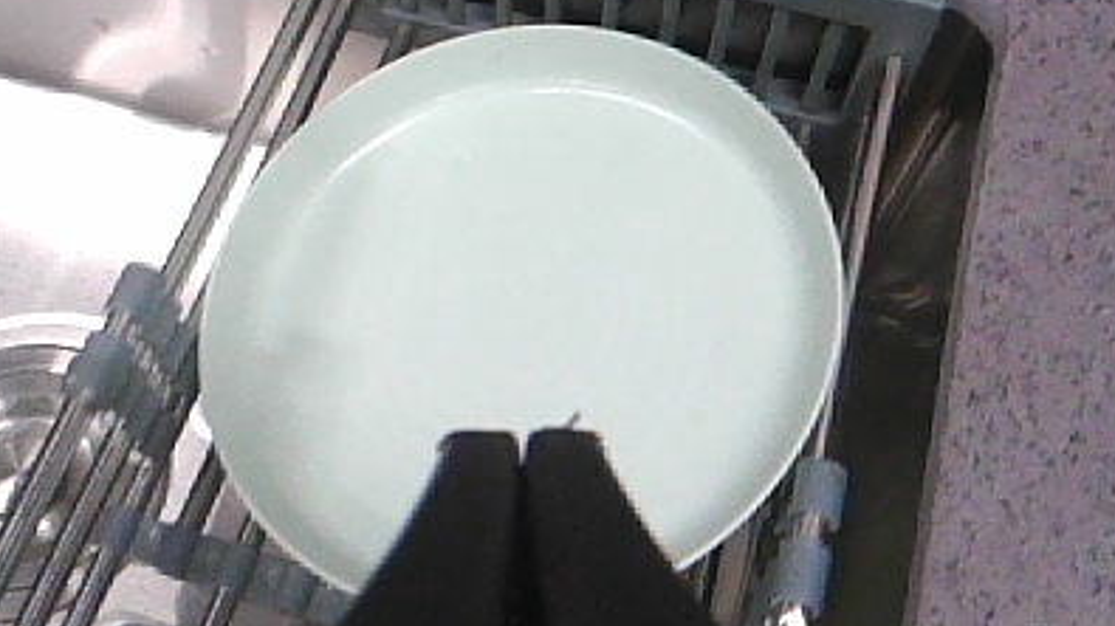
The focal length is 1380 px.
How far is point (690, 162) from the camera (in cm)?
40.3
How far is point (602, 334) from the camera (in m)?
0.380
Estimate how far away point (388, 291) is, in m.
0.391
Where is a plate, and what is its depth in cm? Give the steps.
Pixel: (537, 226)
Edges: (205, 323), (838, 279)
Span in pixels = sqrt((838 - 205)**2 + (323 - 279)**2) = 635 px
Actual span ~ 17.1 cm
Depth = focal length * actual span / span in pixels = 1380 * 17.1 / 635 = 37.2 cm
